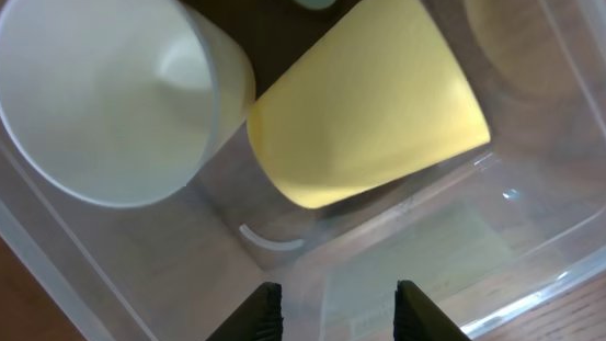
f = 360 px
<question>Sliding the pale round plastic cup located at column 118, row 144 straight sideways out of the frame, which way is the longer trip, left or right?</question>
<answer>Right.</answer>
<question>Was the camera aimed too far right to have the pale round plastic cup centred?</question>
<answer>Yes.</answer>
